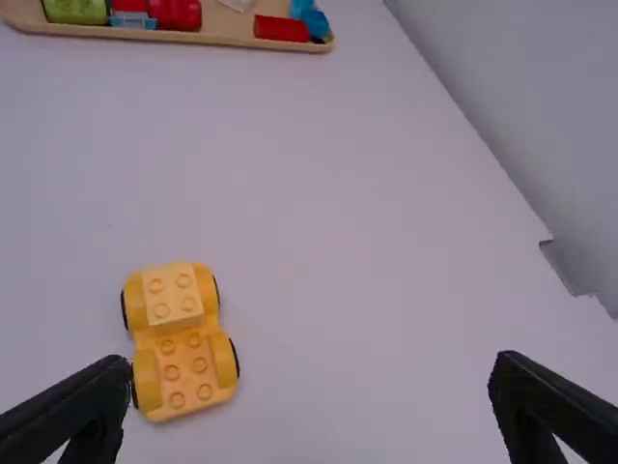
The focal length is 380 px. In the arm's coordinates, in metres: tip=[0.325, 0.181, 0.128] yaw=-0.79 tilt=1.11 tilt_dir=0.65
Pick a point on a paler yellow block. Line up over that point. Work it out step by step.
Paler yellow block: at (185, 362)
Where the gripper would land: (239, 458)
Gap right in the picture ≈ -0.041 m
Gap up in the picture ≈ 0.047 m
Picture right, in the arm's axes = (cos(yaw), sin(yaw)) = (cos(-0.79), sin(-0.79)) = (0.704, -0.710)
Picture up, in the arm's axes = (-sin(yaw), cos(yaw)) = (0.710, 0.704)
Move = gap right × picture right + gap up × picture up = -0.041 × (0.704, -0.710) + 0.047 × (0.710, 0.704) = (0.005, 0.062) m
Target = tip + move = (0.325, 0.181) + (0.005, 0.062) = (0.330, 0.243) m
Distance to move = √(0.005² + 0.062²) = 0.062 m
Already lined up (within 0.02 m)? 0.062 ≥ 0.02, so no
